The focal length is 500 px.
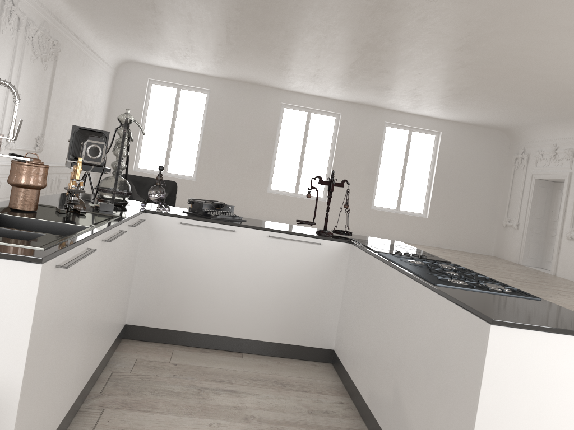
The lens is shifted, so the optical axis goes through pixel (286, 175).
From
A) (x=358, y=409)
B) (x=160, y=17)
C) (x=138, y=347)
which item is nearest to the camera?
(x=358, y=409)

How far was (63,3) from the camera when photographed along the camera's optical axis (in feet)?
28.7

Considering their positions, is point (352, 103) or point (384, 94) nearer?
point (384, 94)

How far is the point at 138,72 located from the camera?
13.8m

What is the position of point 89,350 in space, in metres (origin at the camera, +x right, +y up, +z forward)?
(-0.94, -0.84, 2.36)

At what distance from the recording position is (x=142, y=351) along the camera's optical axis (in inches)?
125

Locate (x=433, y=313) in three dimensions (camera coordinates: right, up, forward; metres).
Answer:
(0.62, -0.59, 2.10)

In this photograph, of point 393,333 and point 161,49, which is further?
point 161,49

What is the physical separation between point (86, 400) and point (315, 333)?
160 centimetres

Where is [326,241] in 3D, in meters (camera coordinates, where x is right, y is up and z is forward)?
(0.28, -0.47, 3.51)

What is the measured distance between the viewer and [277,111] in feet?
46.9

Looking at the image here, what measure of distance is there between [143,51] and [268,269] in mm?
10063

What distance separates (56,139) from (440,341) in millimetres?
9638

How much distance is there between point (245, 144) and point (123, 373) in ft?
37.9

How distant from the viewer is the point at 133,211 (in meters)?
3.11

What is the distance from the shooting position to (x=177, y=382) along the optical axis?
9.24ft

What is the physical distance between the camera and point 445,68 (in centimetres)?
931

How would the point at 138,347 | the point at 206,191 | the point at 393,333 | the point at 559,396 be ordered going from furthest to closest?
the point at 206,191, the point at 138,347, the point at 393,333, the point at 559,396

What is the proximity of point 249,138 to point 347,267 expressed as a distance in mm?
10907

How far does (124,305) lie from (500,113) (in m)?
11.7

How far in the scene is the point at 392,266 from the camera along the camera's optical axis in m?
2.65

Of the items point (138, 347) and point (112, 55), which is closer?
point (138, 347)

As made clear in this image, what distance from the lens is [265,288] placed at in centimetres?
346
